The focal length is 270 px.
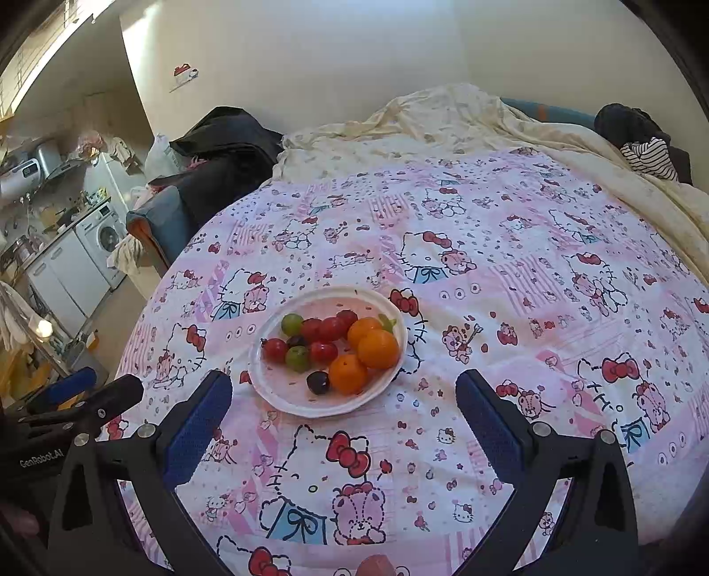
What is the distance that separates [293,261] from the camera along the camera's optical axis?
508mm

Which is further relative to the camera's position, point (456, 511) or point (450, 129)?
point (450, 129)

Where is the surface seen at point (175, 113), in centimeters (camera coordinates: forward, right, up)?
(117.4, -104.4, 112.6)

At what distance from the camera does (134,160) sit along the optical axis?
2189 millimetres

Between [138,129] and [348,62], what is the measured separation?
8.301 ft

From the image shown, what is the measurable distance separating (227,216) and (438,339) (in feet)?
1.851

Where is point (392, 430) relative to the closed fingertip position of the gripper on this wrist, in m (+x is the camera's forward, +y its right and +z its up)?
(0.114, 0.048, -0.098)

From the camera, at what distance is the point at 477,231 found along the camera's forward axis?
42.9 centimetres

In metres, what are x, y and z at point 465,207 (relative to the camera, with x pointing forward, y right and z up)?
(0.501, 0.251, 0.178)

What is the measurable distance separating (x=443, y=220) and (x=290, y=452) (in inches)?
17.98

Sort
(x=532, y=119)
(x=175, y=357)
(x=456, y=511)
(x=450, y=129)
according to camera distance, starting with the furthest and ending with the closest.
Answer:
(x=450, y=129) > (x=532, y=119) > (x=175, y=357) > (x=456, y=511)

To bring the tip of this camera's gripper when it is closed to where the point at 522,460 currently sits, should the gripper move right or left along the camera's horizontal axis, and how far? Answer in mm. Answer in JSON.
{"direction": "right", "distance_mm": 49}

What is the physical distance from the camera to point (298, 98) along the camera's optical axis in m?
1.268

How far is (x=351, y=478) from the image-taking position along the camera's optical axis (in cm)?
20.7

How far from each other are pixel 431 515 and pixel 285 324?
28.5cm

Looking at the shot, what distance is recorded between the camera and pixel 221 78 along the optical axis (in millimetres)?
1101

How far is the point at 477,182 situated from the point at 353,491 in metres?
0.682

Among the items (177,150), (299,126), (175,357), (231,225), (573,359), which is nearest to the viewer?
(573,359)

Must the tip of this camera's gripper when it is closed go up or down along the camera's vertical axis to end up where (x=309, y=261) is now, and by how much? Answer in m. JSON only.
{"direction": "up", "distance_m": 0.096}

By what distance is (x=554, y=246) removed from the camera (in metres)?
0.345

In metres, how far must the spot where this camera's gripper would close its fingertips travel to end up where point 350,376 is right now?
0.155

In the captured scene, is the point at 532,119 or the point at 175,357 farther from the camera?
the point at 532,119

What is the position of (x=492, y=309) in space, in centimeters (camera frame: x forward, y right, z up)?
(30.3, 18.6, -1.9)

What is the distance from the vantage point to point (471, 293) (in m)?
0.331

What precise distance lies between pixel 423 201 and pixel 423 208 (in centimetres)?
3.1

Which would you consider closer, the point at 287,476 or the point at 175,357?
the point at 287,476

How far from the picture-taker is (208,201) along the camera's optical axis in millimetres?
749
